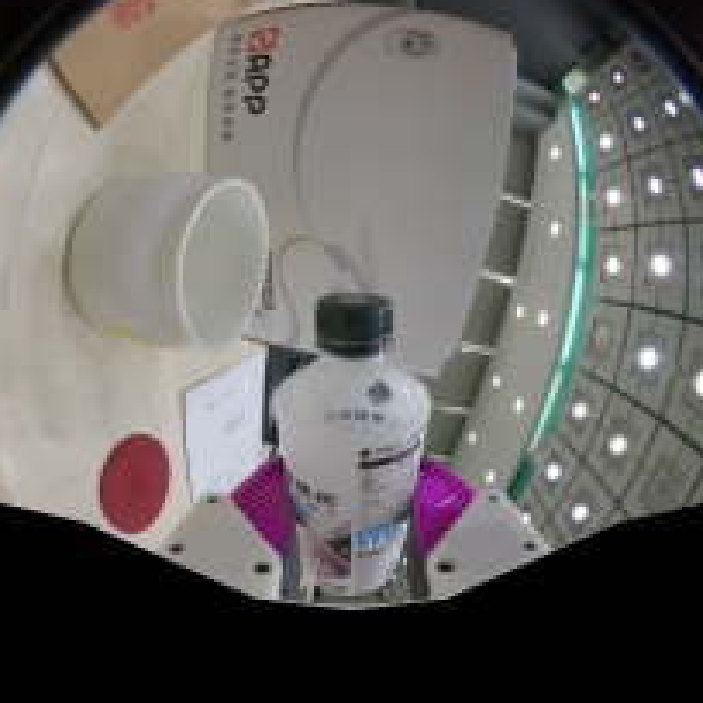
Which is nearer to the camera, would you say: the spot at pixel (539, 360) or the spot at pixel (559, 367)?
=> the spot at pixel (559, 367)
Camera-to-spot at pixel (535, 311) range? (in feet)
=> 11.9 feet
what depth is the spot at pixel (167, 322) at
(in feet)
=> 0.3 feet
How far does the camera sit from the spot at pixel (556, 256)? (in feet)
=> 10.2 feet
